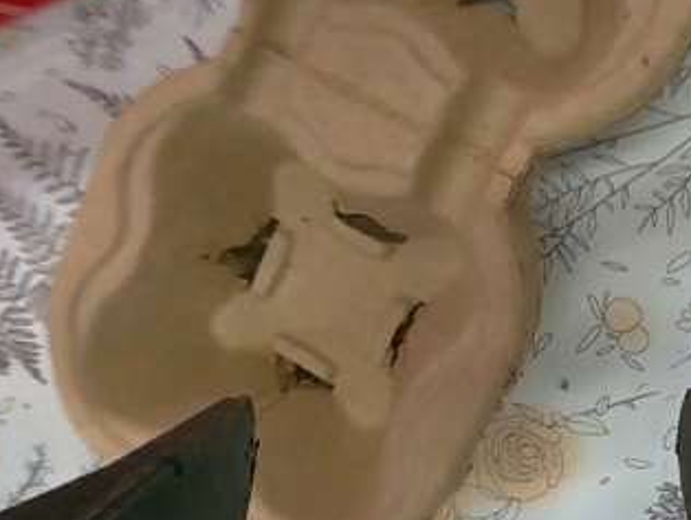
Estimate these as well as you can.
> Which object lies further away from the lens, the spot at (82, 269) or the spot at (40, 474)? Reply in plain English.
Checking the spot at (82, 269) against the spot at (40, 474), the farther from the camera turns out to be the spot at (40, 474).
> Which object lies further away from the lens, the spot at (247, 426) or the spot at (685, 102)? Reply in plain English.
Checking the spot at (247, 426) against the spot at (685, 102), the farther from the camera turns out to be the spot at (685, 102).
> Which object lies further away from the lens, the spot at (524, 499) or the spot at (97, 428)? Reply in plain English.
Checking the spot at (524, 499) against the spot at (97, 428), the farther from the camera turns out to be the spot at (524, 499).
